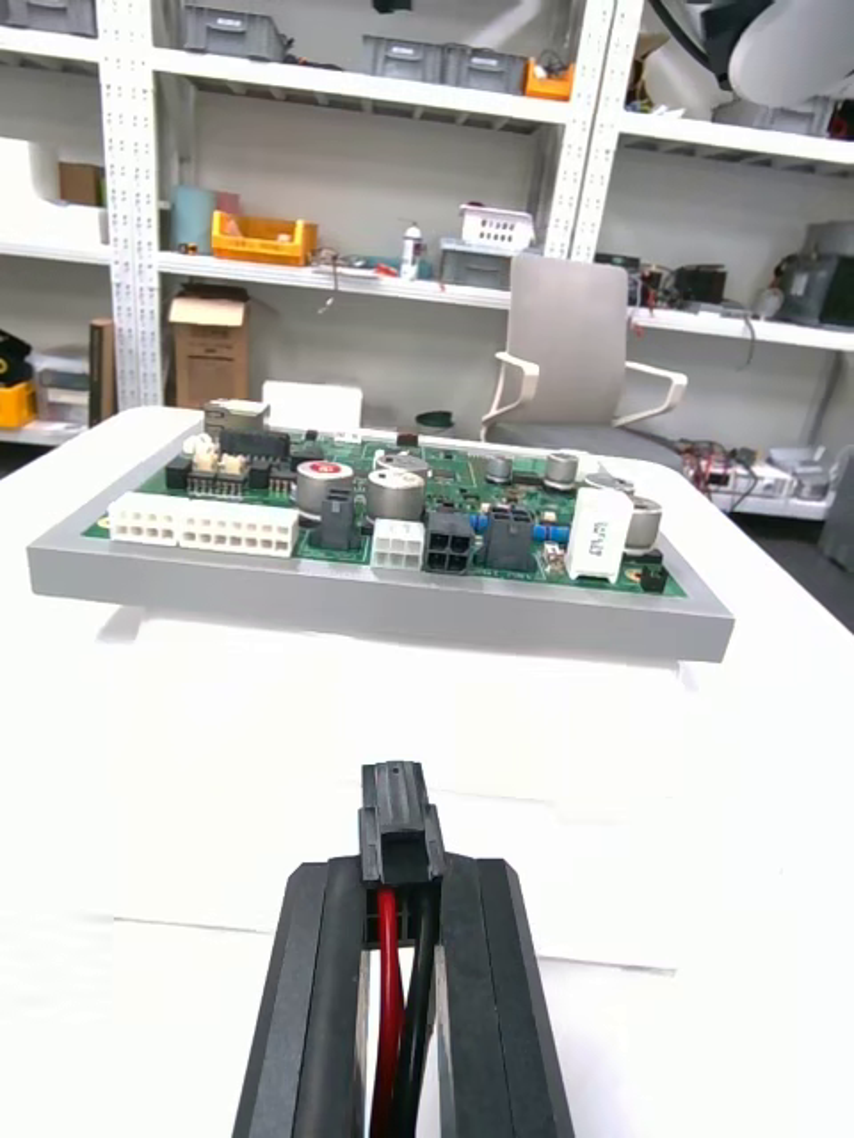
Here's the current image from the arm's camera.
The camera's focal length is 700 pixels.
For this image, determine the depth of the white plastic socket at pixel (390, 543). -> Roughly 19.3 cm from the viewpoint.
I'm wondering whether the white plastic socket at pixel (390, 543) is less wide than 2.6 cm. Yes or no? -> yes
